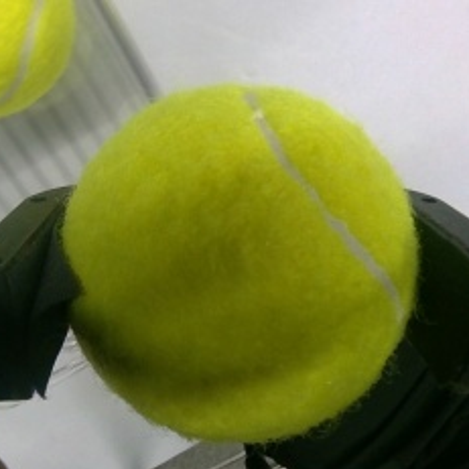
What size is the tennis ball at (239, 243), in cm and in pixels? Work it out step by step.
Actual size ≈ 6.3 cm
Opposite edges: (222, 85), (261, 440)
Size in the image = √((261 − 222)² + (440 − 85)²) = 357 px
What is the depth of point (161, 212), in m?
0.068
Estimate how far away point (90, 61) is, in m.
0.181
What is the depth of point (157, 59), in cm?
18.5
